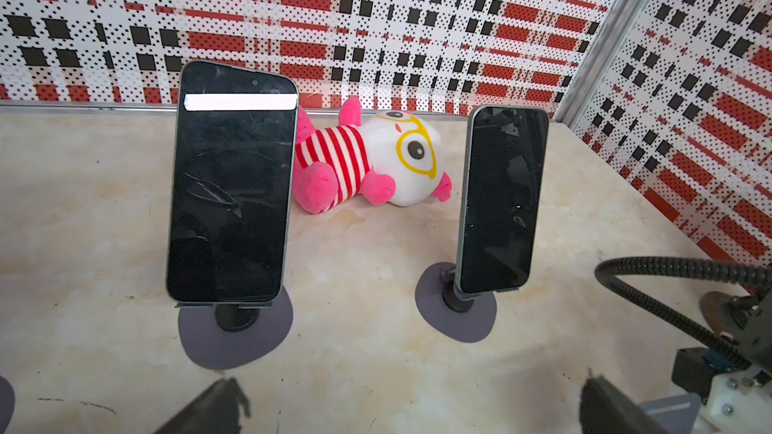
Direction to move the plain phone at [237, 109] so it's aligned with the gripper (right/left, image frame)?
=> Right.
vertically in the picture, does the stand at [227, 333] go down or up to reach the plush toy?
=> Up.
From what you can see on screen, is the stand at [227, 333] up or down from the plain phone?
=> Down.
